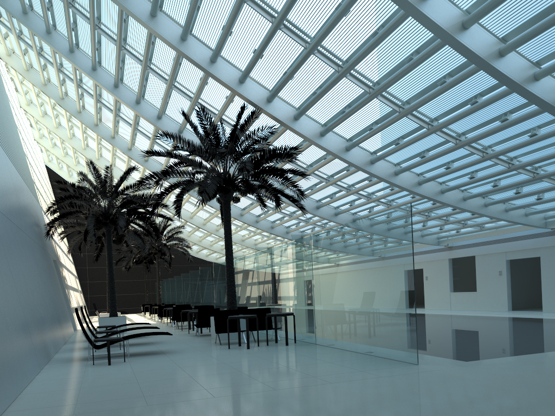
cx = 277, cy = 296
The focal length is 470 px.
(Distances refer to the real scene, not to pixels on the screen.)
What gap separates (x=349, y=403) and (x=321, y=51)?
9.30m

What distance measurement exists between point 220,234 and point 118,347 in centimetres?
2009

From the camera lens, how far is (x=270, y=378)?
7.13m

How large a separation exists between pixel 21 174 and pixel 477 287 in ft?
64.8

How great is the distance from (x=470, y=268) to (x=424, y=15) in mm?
20074

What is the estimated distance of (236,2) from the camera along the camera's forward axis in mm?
10859

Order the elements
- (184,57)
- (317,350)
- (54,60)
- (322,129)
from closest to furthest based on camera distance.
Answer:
(317,350) → (184,57) → (322,129) → (54,60)

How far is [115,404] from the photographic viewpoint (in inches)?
228

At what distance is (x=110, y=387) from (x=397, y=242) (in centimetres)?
517

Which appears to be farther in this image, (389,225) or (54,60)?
(54,60)

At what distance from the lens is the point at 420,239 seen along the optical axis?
23175 millimetres

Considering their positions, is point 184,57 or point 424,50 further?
point 184,57

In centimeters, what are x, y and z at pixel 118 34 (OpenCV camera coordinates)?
(-495, -815, 1471)

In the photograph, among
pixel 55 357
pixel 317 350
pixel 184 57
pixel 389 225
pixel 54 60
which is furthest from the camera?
pixel 54 60

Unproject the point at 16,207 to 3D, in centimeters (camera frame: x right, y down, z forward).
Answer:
(-693, -236, 1254)

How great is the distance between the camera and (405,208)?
7.83m

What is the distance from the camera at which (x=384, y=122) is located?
1287 cm

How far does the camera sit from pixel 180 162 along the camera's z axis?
14372 millimetres

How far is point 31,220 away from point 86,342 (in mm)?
4453

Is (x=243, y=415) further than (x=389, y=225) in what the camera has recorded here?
No

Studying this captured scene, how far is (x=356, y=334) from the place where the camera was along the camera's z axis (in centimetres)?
954

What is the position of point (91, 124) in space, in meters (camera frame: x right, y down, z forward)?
(-9.33, -8.58, 23.68)

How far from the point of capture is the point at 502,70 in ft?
30.1
